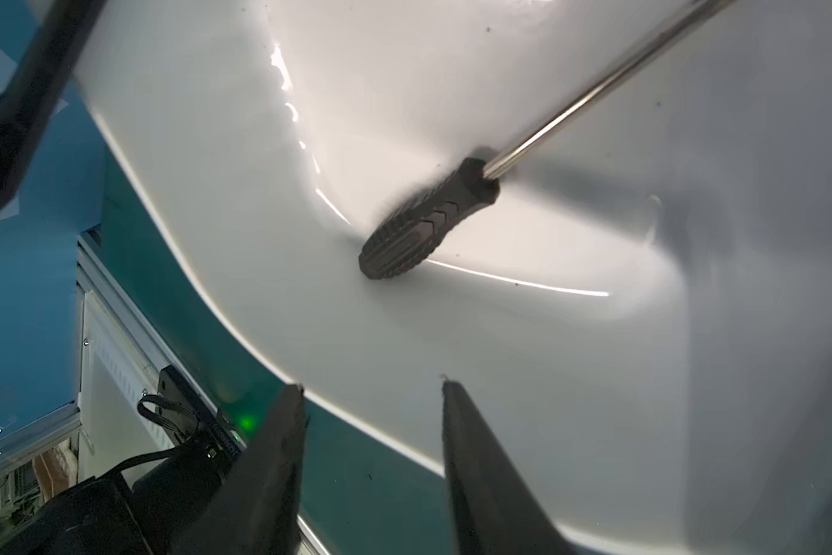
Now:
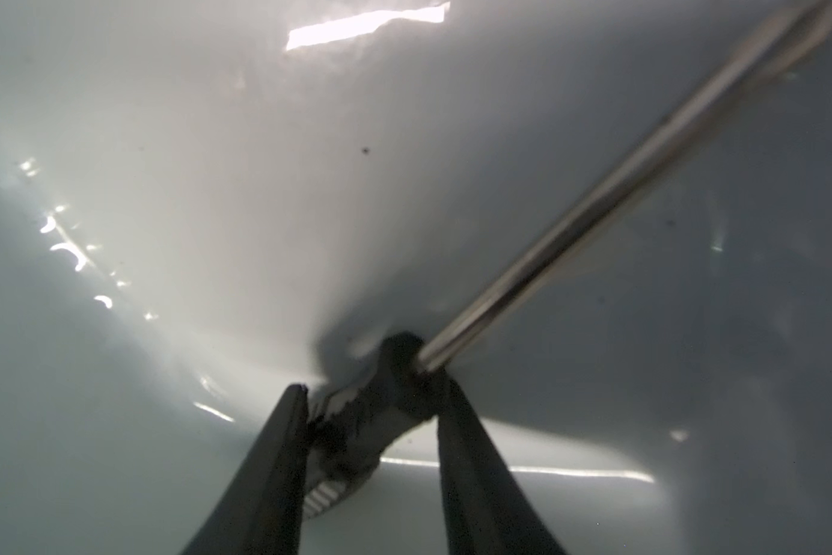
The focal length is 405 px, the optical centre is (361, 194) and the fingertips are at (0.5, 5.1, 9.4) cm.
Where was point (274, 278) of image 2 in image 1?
[401, 108]
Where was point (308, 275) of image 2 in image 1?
[427, 105]
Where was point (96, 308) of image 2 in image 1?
[284, 112]
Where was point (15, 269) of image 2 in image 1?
[248, 76]
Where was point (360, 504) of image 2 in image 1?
[407, 288]
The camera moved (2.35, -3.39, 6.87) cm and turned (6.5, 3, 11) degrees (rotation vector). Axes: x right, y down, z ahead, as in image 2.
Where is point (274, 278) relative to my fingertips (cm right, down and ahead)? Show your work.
Same point in image 1: (401, 108)
Lens distortion: small, but non-square pixels can throw off triangulation
Depth ≈ 9.6 cm
Right of the camera = (x - centre x) × depth / focal length = (274 - 361) × 9.6 / 405 = -2.1 cm
Down from the camera = (y - centre y) × depth / focal length = (278 - 194) × 9.6 / 405 = 2.0 cm
Offset = (right, down, depth) - fingertips = (-2.1, 2.0, 9.6) - (0.5, 5.1, 9.4) = (-2.6, -3.1, 0.2) cm
Between the fingers? no
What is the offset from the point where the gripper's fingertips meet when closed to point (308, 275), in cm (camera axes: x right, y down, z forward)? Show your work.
Same point in image 1: (427, 105)
Lens distortion: small, but non-square pixels can throw off triangulation
Depth ≈ 9.4 cm
Right of the camera ≈ -1.2 cm
Down from the camera ≈ 1.7 cm
Offset = (right, down, depth) - fingertips = (-1.2, 1.7, 9.4) - (0.5, 5.1, 9.4) = (-1.7, -3.4, 0.0) cm
Between the fingers? no
